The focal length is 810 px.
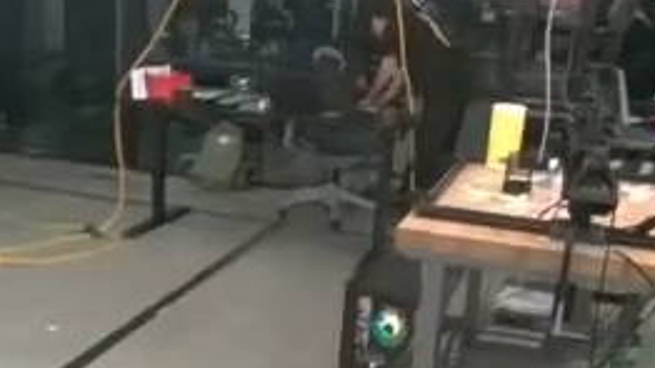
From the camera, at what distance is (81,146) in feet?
16.91

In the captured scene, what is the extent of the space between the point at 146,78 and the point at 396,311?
2419 mm

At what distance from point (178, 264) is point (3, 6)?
2152mm

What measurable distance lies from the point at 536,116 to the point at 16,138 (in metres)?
3.66

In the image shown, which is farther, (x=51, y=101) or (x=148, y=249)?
(x=51, y=101)

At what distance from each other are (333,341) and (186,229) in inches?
70.03

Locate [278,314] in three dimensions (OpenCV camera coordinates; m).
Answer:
(-0.219, 0.584, 3.584)

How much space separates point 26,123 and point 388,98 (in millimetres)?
2366

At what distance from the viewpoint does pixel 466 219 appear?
6.489 feet

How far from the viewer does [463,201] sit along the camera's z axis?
2131 mm

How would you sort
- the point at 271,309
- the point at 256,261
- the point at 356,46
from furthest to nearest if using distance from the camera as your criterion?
the point at 356,46
the point at 256,261
the point at 271,309

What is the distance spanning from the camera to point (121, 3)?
16.295 feet

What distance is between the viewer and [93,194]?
5157 millimetres

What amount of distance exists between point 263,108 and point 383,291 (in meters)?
2.26

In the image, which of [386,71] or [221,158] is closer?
[386,71]

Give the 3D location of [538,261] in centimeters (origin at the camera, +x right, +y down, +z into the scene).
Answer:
(46.8, 17.4, 179.8)

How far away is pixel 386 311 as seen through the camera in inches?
99.51

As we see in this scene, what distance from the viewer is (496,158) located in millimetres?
2618

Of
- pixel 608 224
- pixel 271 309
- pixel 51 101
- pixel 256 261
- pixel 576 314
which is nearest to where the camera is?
pixel 608 224

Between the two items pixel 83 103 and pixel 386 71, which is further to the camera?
pixel 83 103

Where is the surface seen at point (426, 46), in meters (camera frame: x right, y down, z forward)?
(0.532, -0.734, 4.505)

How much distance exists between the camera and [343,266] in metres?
4.28

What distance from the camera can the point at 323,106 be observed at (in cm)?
462.9
